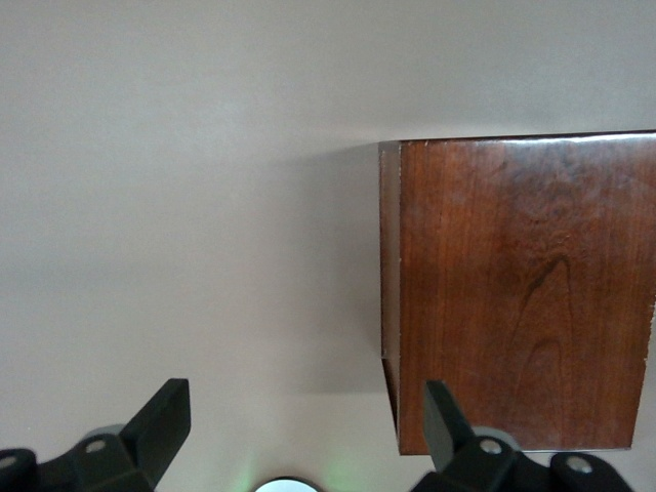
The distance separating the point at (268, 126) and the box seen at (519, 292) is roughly 392 millimetres.
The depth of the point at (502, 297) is 396 millimetres.
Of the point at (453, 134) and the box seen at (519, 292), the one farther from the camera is the point at (453, 134).
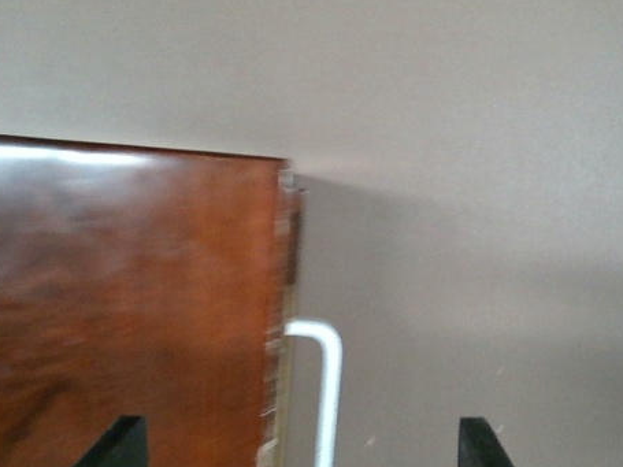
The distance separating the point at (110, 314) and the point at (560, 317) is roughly 391 millimetres.
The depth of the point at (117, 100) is 457 millimetres.
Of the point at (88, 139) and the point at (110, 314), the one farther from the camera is the point at (88, 139).
